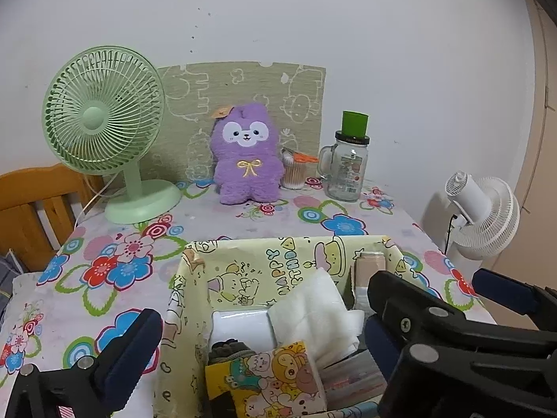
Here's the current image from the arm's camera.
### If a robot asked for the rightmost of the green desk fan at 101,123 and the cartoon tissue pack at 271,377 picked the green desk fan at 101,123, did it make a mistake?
Yes.

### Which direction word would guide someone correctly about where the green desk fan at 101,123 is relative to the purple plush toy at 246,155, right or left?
Left.

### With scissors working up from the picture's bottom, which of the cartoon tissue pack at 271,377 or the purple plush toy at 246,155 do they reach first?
The cartoon tissue pack.

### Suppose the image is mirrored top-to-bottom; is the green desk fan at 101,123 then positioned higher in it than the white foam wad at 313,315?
No.

